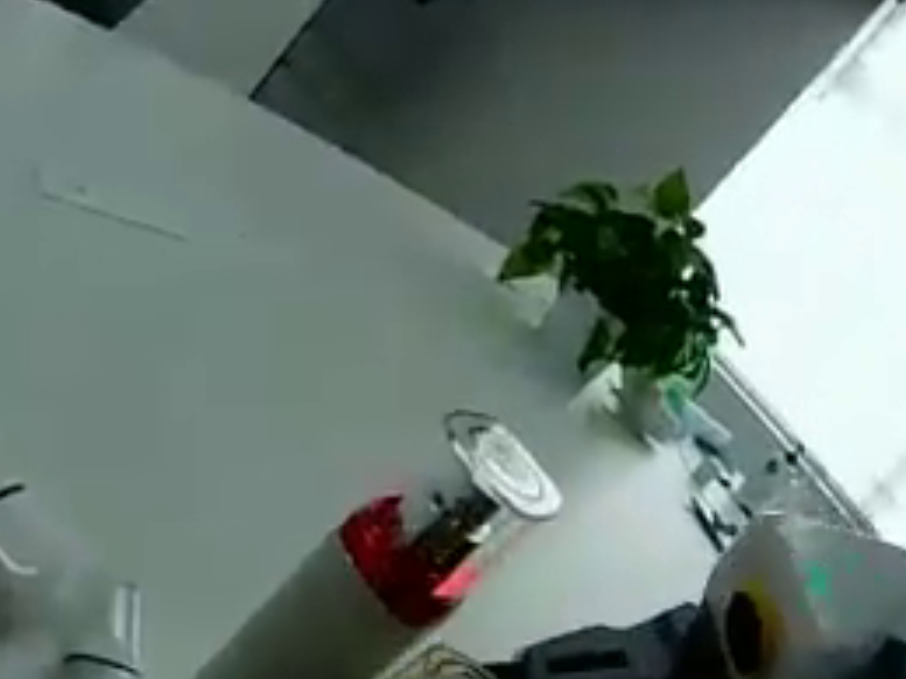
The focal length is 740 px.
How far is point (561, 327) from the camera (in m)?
1.204
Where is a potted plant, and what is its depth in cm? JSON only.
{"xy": [613, 246], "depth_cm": 112.6}
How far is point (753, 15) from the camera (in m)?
2.509
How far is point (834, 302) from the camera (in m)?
2.272
